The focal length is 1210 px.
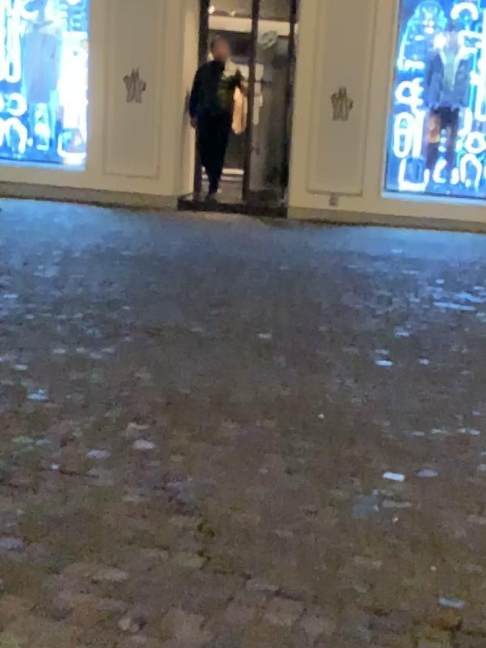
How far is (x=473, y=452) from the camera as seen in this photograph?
4734mm

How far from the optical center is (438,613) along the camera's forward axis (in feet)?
10.5

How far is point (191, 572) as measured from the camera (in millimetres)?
3387

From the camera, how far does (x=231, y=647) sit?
2940 millimetres

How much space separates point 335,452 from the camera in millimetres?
4603

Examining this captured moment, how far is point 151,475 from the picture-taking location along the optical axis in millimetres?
4184
